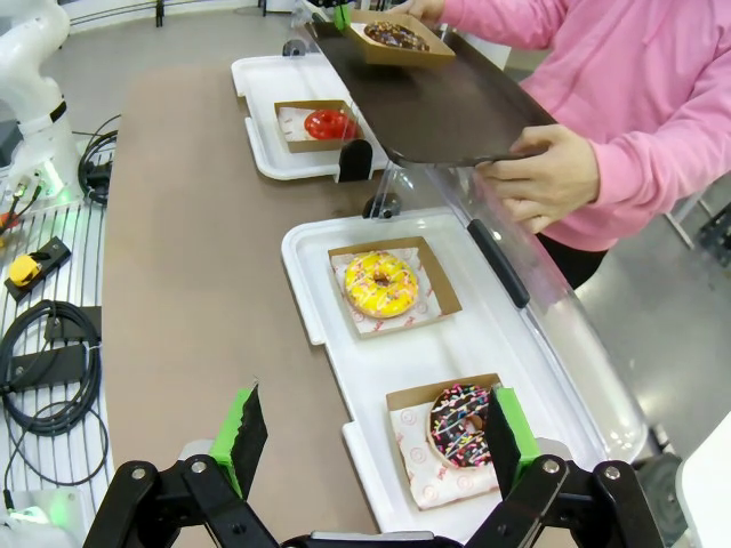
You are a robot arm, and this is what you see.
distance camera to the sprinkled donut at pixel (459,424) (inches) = 16.2
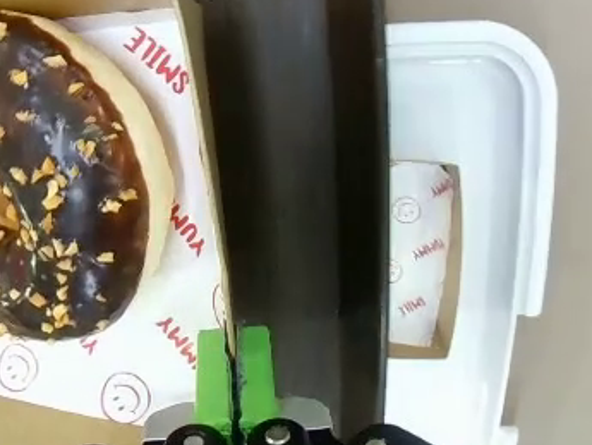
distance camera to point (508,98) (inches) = 13.4
